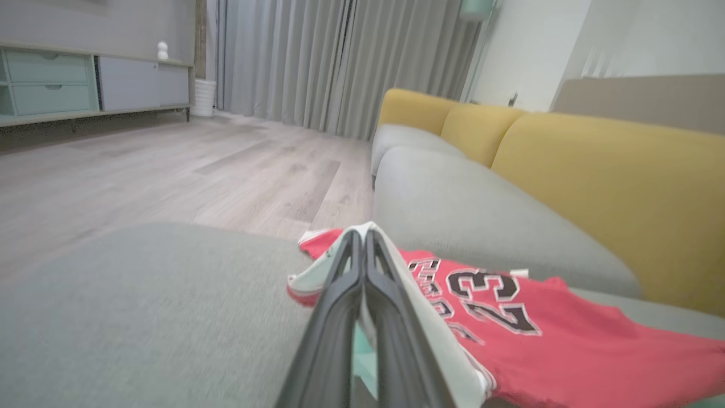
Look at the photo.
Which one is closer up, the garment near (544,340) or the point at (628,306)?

Pretty sure it's the garment near (544,340).

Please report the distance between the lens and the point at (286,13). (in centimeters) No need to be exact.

Around 314 cm.

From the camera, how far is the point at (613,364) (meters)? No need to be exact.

Around 0.24 m.

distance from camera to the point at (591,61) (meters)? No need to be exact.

About 1.47 m from the camera.

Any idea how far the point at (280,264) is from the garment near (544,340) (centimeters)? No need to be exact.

About 29 cm.

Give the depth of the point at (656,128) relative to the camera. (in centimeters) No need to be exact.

Close to 75 cm.

